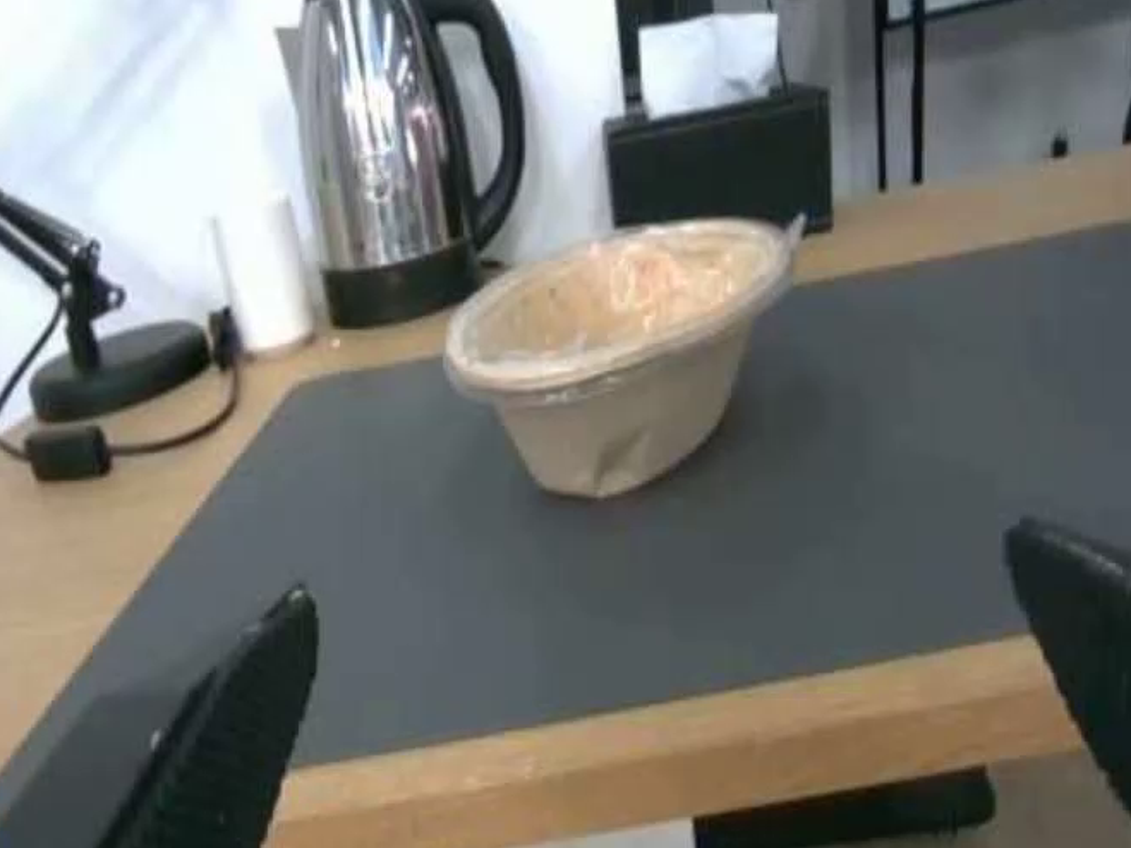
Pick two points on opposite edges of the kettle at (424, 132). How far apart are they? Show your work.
True span ≈ 20.0 cm
Edges: (301, 147), (522, 122)
Apparent span = √((522 − 301)² + (147 − 122)²) = 222 px
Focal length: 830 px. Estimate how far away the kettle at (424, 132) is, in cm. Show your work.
Depth = focal length × true span ÷ apparent span = 830 × 20.0 ÷ 222 = 74.8 cm
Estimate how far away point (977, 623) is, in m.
0.256
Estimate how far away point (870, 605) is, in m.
0.275
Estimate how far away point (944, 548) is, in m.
0.294
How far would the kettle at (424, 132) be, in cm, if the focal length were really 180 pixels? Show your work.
Depth = focal length × true span ÷ apparent span = 180 × 20.0 ÷ 222 = 16.2 cm
